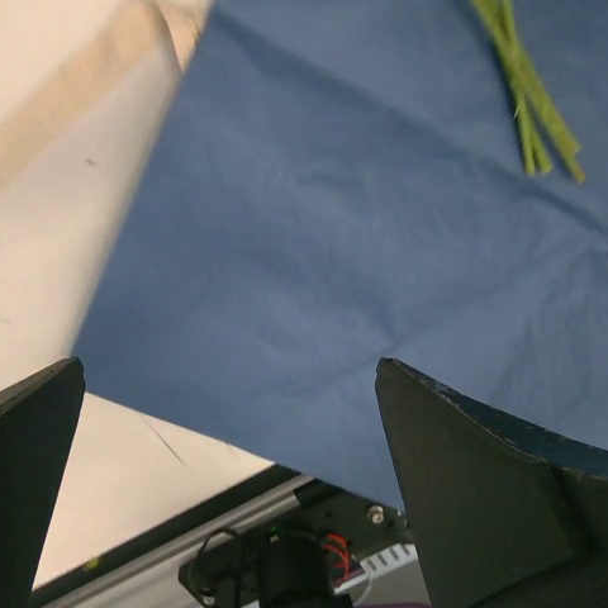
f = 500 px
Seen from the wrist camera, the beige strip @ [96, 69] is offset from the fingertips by 81 mm to the left.
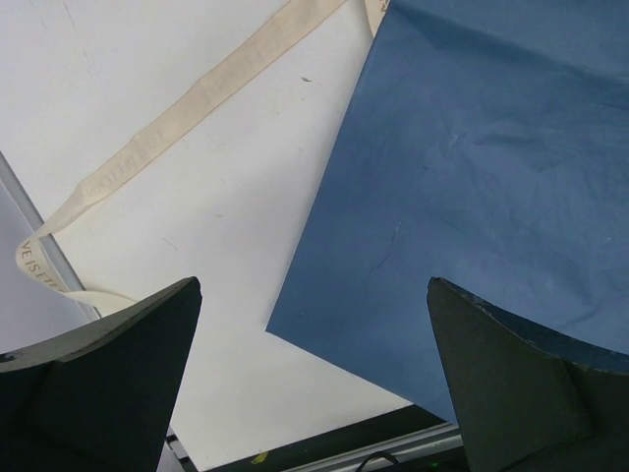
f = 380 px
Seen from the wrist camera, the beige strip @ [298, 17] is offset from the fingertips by 16 mm to the left.
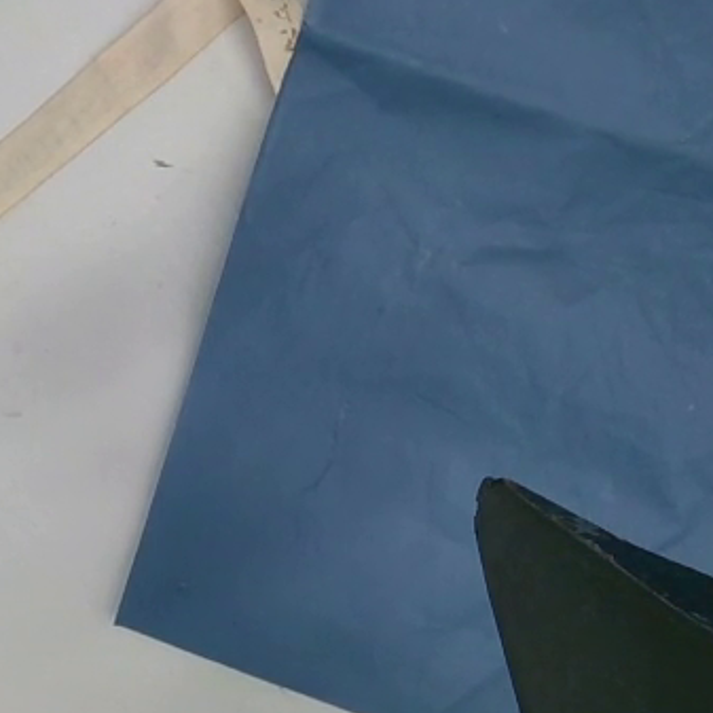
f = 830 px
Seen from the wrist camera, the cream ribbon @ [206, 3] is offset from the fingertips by 16 mm to the left.
